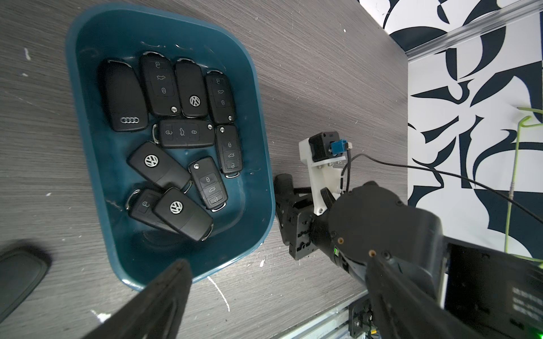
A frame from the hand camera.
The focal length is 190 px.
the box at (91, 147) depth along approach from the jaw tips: 7 centimetres
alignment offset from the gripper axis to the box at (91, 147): left 14 centimetres; up 3 centimetres
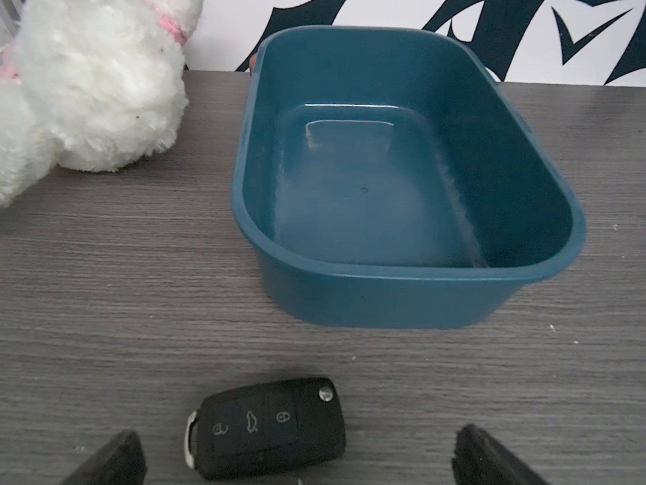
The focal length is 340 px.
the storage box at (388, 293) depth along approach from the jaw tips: 7 centimetres
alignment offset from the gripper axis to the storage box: right 4 centimetres; up 1 centimetre
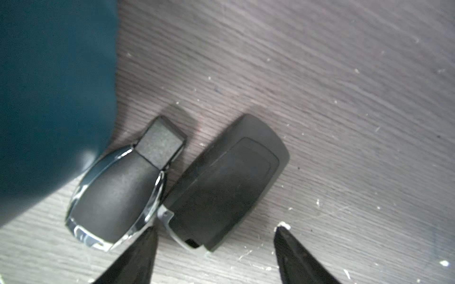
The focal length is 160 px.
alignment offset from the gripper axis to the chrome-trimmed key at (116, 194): left 5 centimetres; up 3 centimetres
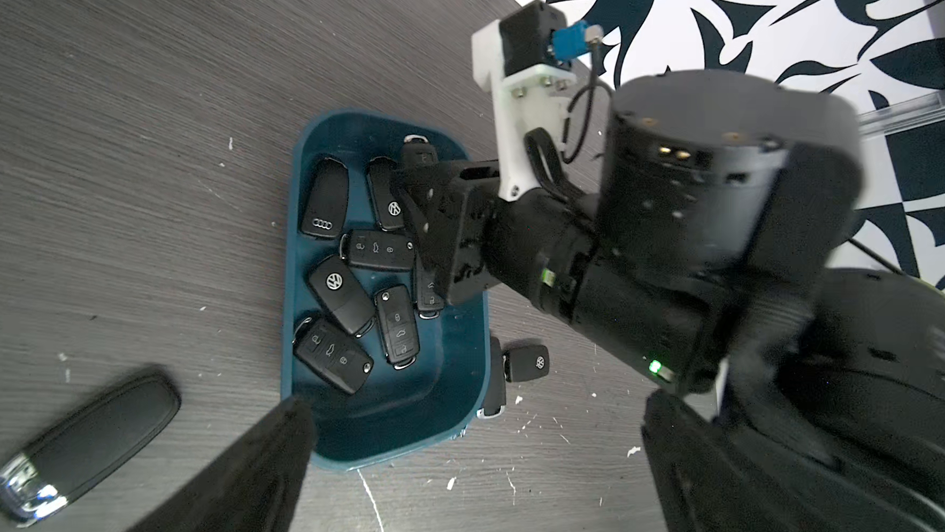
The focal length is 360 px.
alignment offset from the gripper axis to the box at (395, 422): left 6 centimetres; down 19 centimetres
